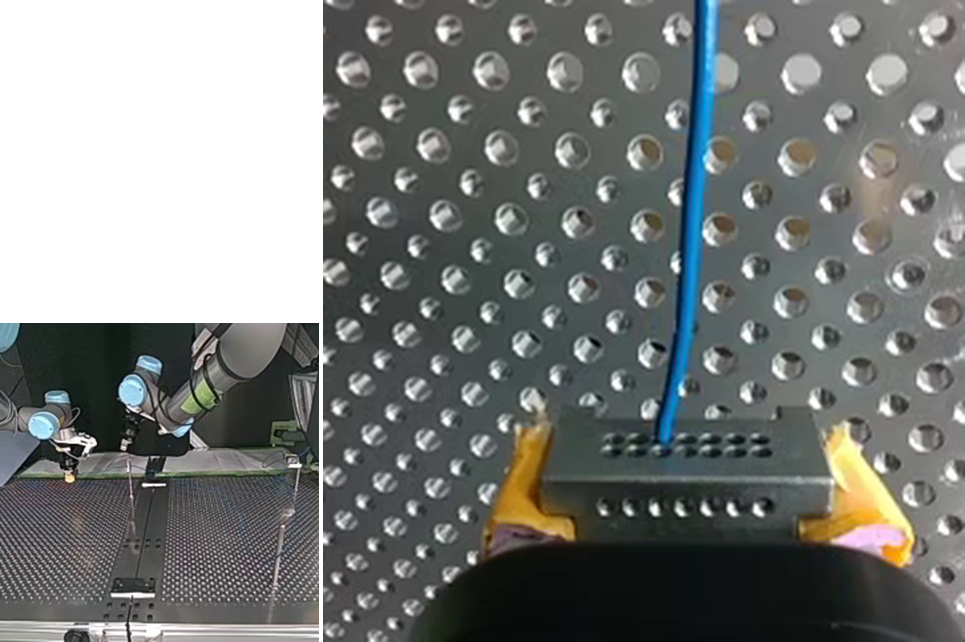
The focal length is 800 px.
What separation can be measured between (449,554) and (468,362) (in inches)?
3.37

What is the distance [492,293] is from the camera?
24.4cm

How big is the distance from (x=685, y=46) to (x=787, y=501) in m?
0.129

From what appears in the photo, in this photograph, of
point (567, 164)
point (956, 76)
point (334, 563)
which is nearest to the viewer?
point (956, 76)

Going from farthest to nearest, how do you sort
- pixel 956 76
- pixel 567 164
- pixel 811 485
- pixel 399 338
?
pixel 399 338 → pixel 567 164 → pixel 956 76 → pixel 811 485

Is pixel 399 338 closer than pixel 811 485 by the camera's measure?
No

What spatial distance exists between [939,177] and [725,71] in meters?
0.059

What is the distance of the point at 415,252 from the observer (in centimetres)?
24.5

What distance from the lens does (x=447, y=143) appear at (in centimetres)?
22.6

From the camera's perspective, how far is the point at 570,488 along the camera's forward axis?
0.365 feet

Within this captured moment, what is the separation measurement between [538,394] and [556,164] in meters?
0.077

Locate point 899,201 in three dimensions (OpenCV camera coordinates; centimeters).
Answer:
(6.5, -3.0, 20.3)

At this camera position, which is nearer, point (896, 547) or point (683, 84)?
point (896, 547)

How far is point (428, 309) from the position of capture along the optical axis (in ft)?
0.833

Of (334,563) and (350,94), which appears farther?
(334,563)

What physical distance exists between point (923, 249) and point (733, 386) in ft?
0.220

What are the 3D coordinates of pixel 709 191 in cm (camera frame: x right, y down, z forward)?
(1.7, -3.4, 21.3)

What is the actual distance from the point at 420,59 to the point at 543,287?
69mm

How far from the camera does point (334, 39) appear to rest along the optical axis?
22.1 cm

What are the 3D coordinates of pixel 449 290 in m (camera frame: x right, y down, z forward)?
(-0.059, -0.009, 0.247)

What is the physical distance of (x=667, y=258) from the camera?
0.738ft

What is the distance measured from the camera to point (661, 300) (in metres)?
0.232

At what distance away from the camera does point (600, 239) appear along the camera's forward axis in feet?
0.746
